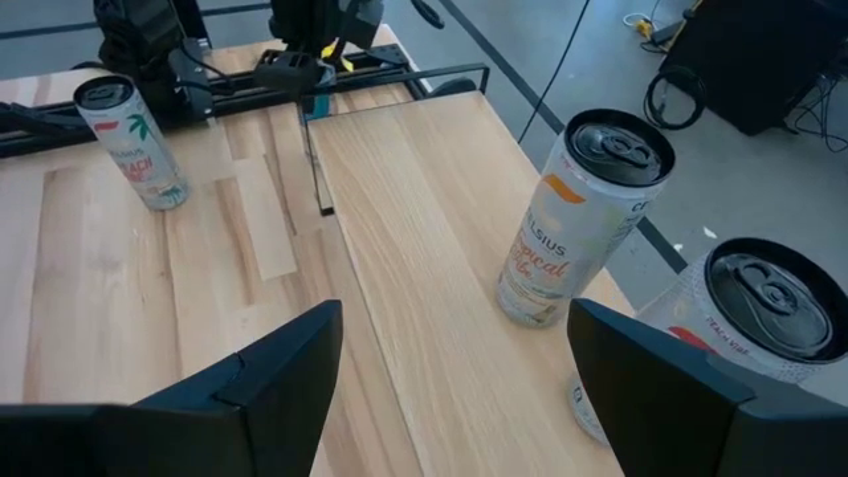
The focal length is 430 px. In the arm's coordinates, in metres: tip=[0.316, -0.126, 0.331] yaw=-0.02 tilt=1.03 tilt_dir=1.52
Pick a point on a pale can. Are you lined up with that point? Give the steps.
Pale can: pixel (575, 217)
Going straight down, the gripper lands: below the picture
Offset right in the picture ≈ 0.072 m
Offset up in the picture ≈ 0.092 m
Picture right, in the arm's axes = (cos(yaw), sin(yaw)) = (cos(-0.02), sin(-0.02)) = (1.000, -0.020)
Picture up, in the arm's axes = (-sin(yaw), cos(yaw)) = (0.020, 1.000)
Move = offset right × picture right + offset up × picture up = 0.072 × (1.000, -0.020) + 0.092 × (0.020, 1.000) = (0.074, 0.091) m
Target = tip + move = (0.316, -0.126) + (0.074, 0.091) = (0.390, -0.035) m
Length of the move = √(0.074² + 0.091²) = 0.117 m
Lined up (within 0.02 m)? 0.117 ≥ 0.02, so no
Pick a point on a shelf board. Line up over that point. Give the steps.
Shelf board: pixel (396, 227)
Going straight down, the gripper lands: below the picture
Offset right in the picture ≈ -0.020 m
Offset up in the picture ≈ 0.185 m
Picture right, in the arm's axes = (cos(yaw), sin(yaw)) = (cos(-0.02), sin(-0.02)) = (1.000, -0.020)
Picture up, in the arm's axes = (-sin(yaw), cos(yaw)) = (0.020, 1.000)
Move = offset right × picture right + offset up × picture up = -0.020 × (1.000, -0.020) + 0.185 × (0.020, 1.000) = (-0.016, 0.185) m
Target = tip + move = (0.316, -0.126) + (-0.016, 0.185) = (0.300, 0.059) m
Length of the move = √((-0.016)² + 0.185²) = 0.186 m
Lined up before moving (within 0.02 m)? 0.186 ≥ 0.02, so no
